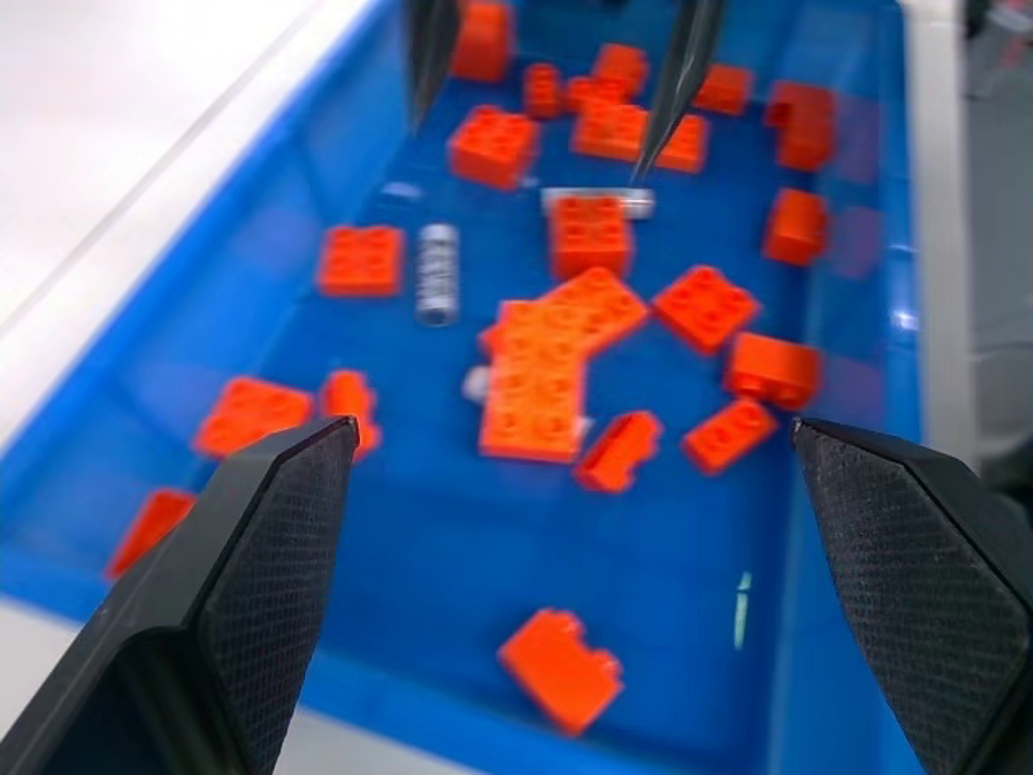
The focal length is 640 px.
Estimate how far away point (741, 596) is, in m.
0.203
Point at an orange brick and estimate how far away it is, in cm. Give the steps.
Location: (572, 678)
Edges: (522, 627), (604, 709)
Apparent size = sqrt((604 - 522)^2 + (709 - 627)^2) = 116 px
True size: about 3.1 cm
Depth = focal length * true size / apparent size = 640 * 3.1 / 116 = 17.1 cm
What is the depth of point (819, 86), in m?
0.324
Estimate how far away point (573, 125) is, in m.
0.321
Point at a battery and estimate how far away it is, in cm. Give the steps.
Location: (439, 238)
Edges: (417, 274), (457, 274)
Apparent size = 457 - 417 = 40 px
True size: about 1.6 cm
Depth = focal length * true size / apparent size = 640 * 1.6 / 40 = 25.6 cm
